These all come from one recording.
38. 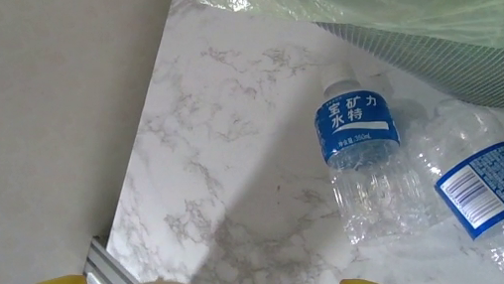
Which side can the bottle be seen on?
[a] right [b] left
a
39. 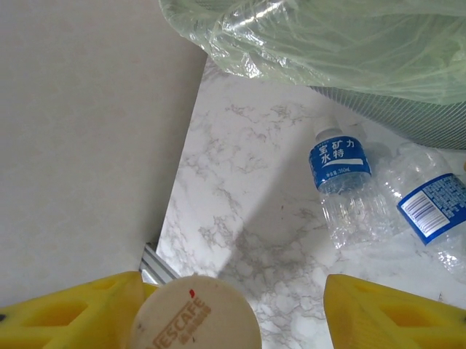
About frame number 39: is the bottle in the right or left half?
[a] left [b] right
b
